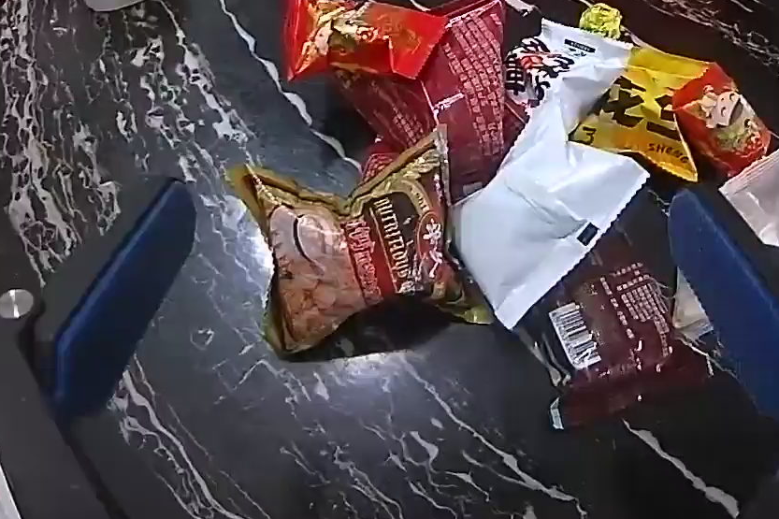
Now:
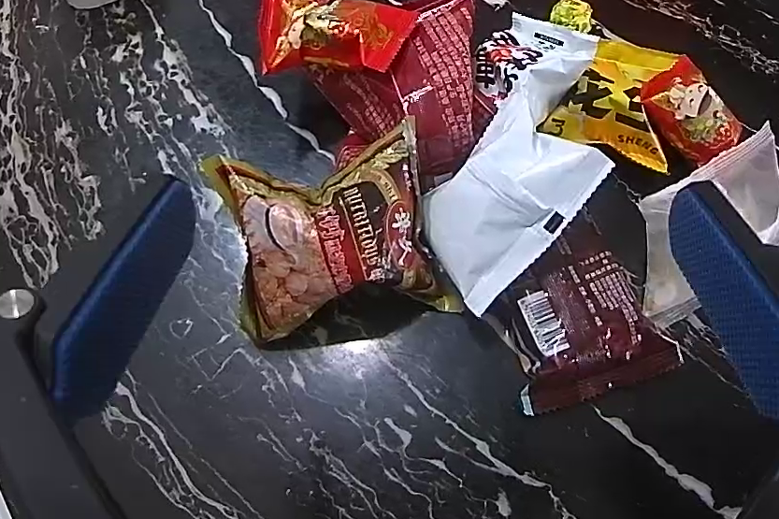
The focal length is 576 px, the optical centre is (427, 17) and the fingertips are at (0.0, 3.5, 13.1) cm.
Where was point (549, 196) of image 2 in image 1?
[583, 207]
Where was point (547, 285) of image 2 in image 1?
[578, 297]
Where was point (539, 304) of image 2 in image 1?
[570, 317]
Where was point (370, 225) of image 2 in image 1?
[401, 237]
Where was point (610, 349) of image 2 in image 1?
[641, 361]
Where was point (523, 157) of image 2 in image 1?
[557, 167]
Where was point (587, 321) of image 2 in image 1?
[619, 333]
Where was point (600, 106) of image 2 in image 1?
[632, 114]
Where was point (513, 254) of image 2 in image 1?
[546, 266]
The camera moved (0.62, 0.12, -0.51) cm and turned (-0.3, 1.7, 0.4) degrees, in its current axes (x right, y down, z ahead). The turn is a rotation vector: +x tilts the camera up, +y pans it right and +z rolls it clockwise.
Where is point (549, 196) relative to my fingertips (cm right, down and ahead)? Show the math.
In image 1: (583, 207)
Lens distortion: too large to triangulate
Depth by eye ≈ 20.4 cm
Right of the camera ≈ 4.5 cm
Down from the camera ≈ 6.7 cm
Offset = (right, down, depth) - fingertips = (4.5, 6.7, 20.4) - (0.0, 3.5, 13.1) = (4.5, 3.2, 7.3) cm
Between the fingers? no
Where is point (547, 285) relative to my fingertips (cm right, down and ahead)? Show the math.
In image 1: (578, 297)
Lens distortion: too large to triangulate
Depth by eye ≈ 20.6 cm
Right of the camera ≈ 4.7 cm
Down from the camera ≈ 10.6 cm
Offset = (right, down, depth) - fingertips = (4.7, 10.6, 20.6) - (0.0, 3.5, 13.1) = (4.7, 7.1, 7.5) cm
Between the fingers? no
